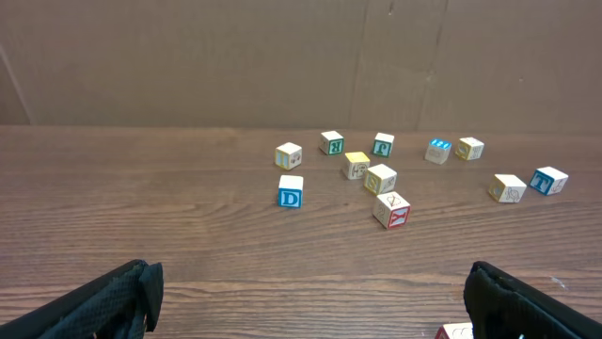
Prompt: how far left or right do the fingers have to go to be in line with the pale block near (x=391, y=206)
Response: Right by 104 millimeters.

Prompt: How far must the end effector move forward until its tips are level with the pale block near (x=391, y=206)?
Response: 232 millimeters.

